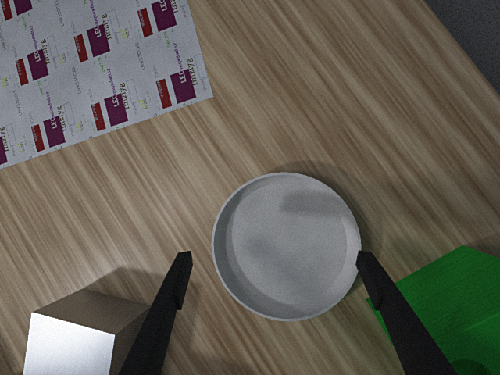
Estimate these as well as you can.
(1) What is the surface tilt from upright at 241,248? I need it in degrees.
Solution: 90
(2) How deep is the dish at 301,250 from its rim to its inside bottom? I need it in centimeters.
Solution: 1.1
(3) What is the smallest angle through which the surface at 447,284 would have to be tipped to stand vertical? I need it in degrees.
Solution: 0
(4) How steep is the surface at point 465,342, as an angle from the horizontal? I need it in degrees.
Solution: 0
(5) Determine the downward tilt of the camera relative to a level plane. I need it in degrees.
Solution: 80
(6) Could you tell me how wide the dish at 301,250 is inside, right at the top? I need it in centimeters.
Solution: 9.2
